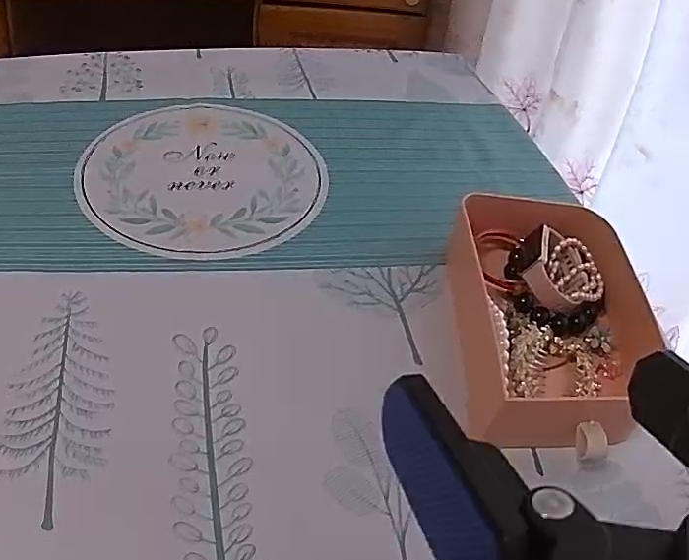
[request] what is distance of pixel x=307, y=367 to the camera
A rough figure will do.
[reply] 35 centimeters, roughly.
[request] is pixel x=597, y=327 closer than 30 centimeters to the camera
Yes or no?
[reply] no
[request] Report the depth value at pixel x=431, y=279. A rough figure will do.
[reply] Roughly 42 centimeters.
